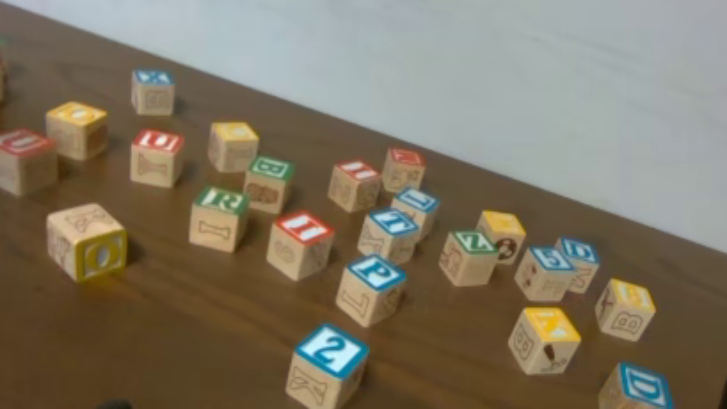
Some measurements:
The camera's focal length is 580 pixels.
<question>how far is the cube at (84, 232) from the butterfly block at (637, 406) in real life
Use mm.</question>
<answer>The distance is about 327mm.</answer>
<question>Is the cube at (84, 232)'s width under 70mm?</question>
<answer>yep</answer>
